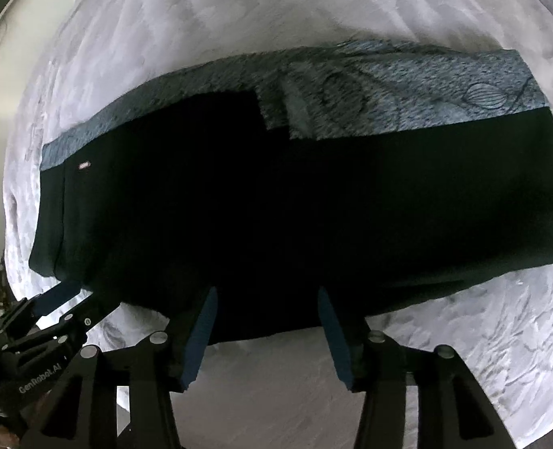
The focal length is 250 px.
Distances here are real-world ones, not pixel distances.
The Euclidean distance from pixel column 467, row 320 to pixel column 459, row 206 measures 80 millimeters.
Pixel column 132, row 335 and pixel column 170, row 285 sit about 86 millimeters from each other.
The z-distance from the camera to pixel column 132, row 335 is 194 millimeters.
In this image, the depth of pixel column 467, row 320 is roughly 126 millimeters.
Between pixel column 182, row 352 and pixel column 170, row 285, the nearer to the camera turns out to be pixel column 182, row 352.
